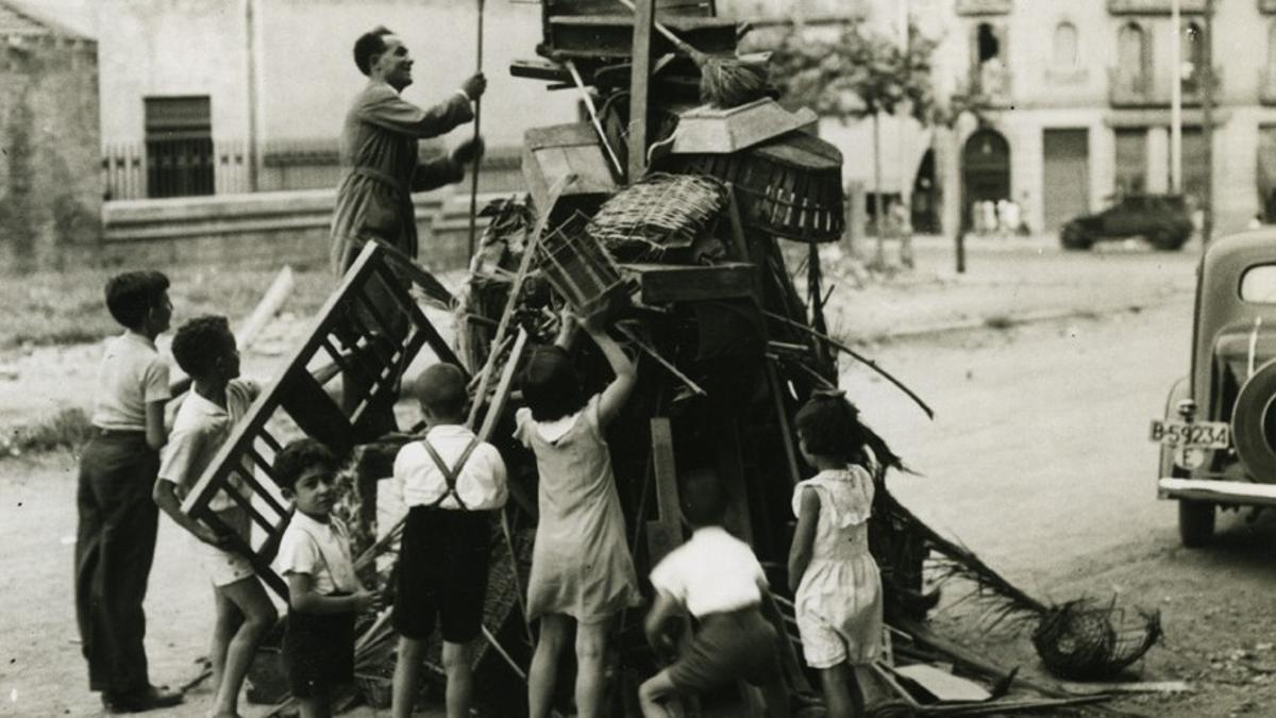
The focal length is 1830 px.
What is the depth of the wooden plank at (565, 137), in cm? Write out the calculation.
Edges: (523, 138), (595, 133)
Actual size: about 33.9 cm
Apparent size = sqrt((595 - 523)^2 + (138 - 133)^2) = 72 px
Depth = focal length * actual size / apparent size = 1830 * 33.9 / 72 = 861.6 cm
